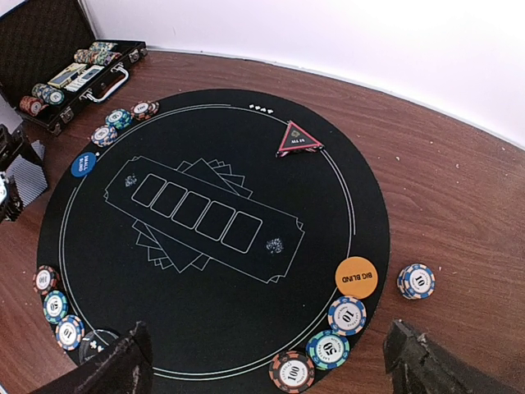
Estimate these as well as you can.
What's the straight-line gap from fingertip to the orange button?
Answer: around 21.8 cm
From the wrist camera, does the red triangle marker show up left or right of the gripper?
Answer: right
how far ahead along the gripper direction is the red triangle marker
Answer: around 31.8 cm
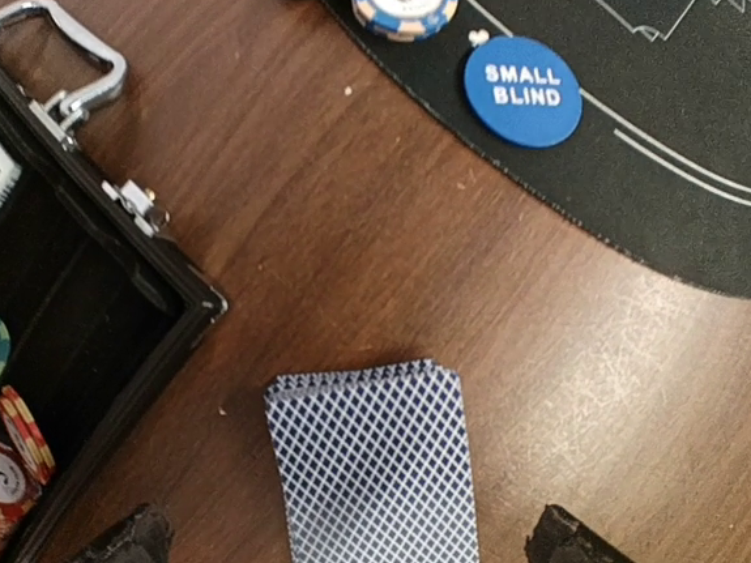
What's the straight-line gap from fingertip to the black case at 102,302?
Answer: around 12.4 cm
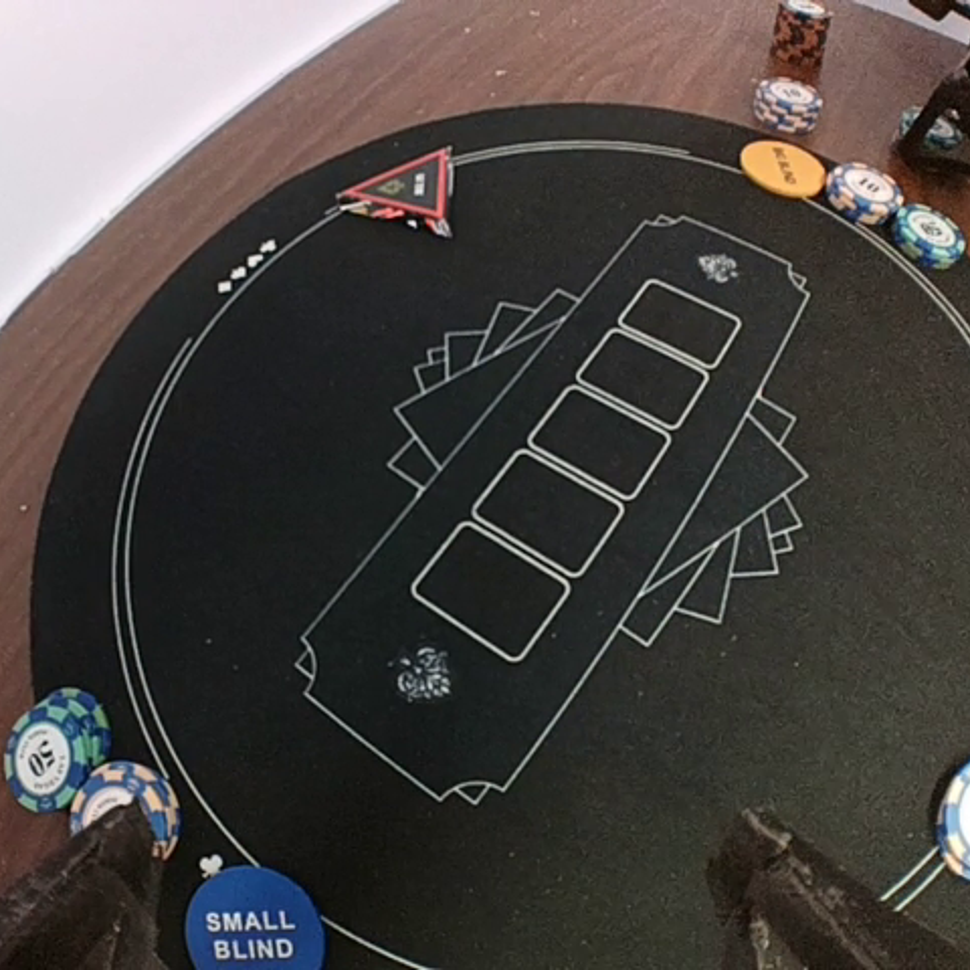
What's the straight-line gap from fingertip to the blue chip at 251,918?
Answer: around 13.4 cm
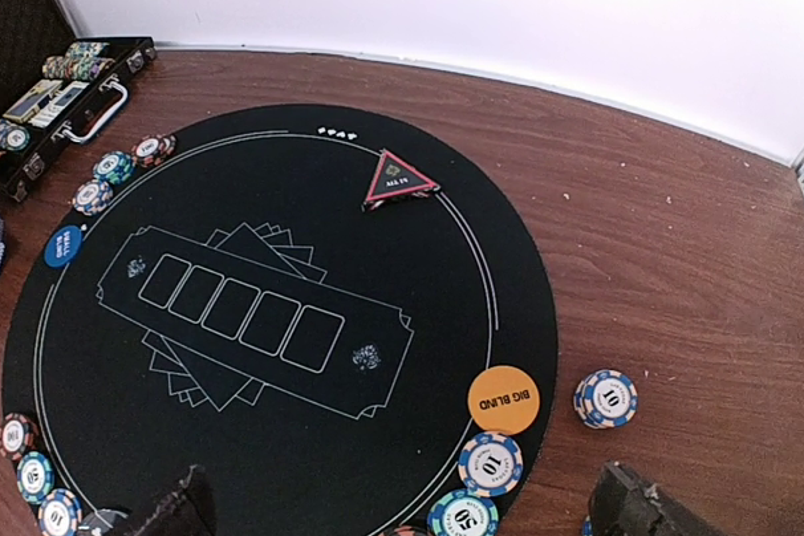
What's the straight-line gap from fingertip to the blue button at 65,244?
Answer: around 43.2 cm
